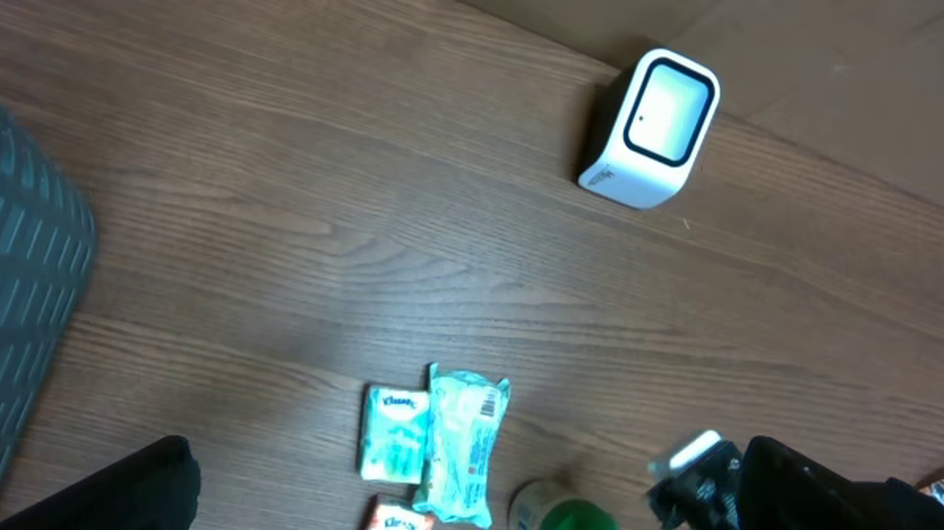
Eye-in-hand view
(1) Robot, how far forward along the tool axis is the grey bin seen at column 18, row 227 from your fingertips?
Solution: 0.178 metres
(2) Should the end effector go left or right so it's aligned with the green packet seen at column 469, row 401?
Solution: Right
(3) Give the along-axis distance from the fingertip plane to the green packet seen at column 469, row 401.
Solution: 0.284 metres
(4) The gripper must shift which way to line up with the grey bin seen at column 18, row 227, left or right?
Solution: Left
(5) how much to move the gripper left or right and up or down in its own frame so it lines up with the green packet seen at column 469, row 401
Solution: Right 0.021 metres / down 0.213 metres
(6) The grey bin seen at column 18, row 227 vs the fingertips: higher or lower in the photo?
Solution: Higher
